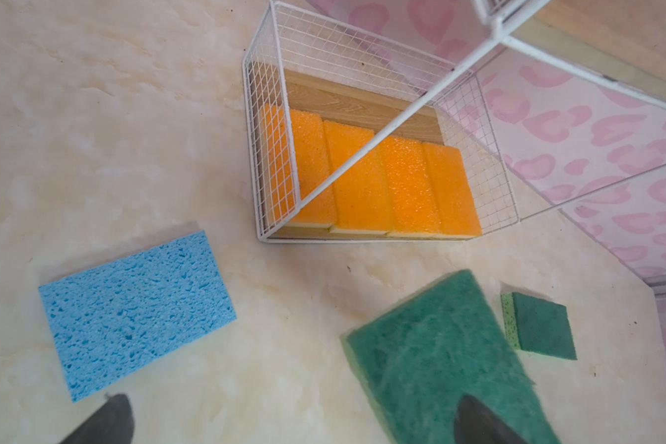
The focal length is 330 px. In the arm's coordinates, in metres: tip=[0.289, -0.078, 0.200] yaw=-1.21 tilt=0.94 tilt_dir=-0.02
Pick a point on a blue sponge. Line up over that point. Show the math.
Blue sponge: at (139, 305)
Spot straight below the gripper: (171, 387)
Error right in the picture ≈ -0.032 m
Error up in the picture ≈ 0.053 m
Picture right, in the arm's axes = (cos(yaw), sin(yaw)) = (cos(-1.21), sin(-1.21)) = (0.353, -0.936)
Picture up, in the arm's axes = (-sin(yaw), cos(yaw)) = (0.936, 0.353)
Move = error right × picture right + error up × picture up = -0.032 × (0.353, -0.936) + 0.053 × (0.936, 0.353) = (0.038, 0.049) m
Goal = tip + move = (0.289, -0.078) + (0.038, 0.049) = (0.327, -0.029) m
Distance to move = √(0.038² + 0.049²) = 0.062 m
Lined up to begin with (within 0.02 m)? 0.062 ≥ 0.02, so no
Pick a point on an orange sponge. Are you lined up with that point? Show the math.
Orange sponge: at (443, 157)
Spot straight below the gripper: (171, 387)
Error right in the picture ≈ 0.304 m
Error up in the picture ≈ 0.250 m
Picture right, in the arm's axes = (cos(yaw), sin(yaw)) = (cos(-1.21), sin(-1.21)) = (0.353, -0.936)
Picture up, in the arm's axes = (-sin(yaw), cos(yaw)) = (0.936, 0.353)
Move = error right × picture right + error up × picture up = 0.304 × (0.353, -0.936) + 0.250 × (0.936, 0.353) = (0.341, -0.196) m
Goal = tip + move = (0.289, -0.078) + (0.341, -0.196) = (0.630, -0.274) m
Distance to move = √(0.341² + (-0.196)²) = 0.393 m
Lined up (within 0.02 m)? 0.393 ≥ 0.02, so no
